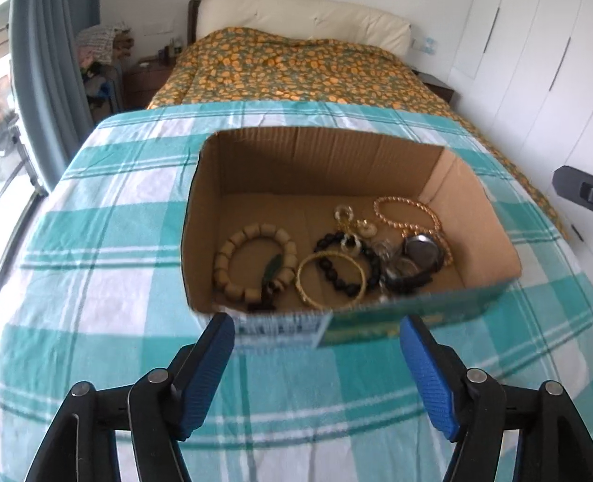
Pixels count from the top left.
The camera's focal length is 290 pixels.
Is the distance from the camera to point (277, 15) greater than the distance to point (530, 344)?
yep
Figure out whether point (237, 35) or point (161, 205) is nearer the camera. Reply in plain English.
Point (161, 205) is nearer the lens.
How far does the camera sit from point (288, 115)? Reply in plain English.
Roughly 20.6 inches.
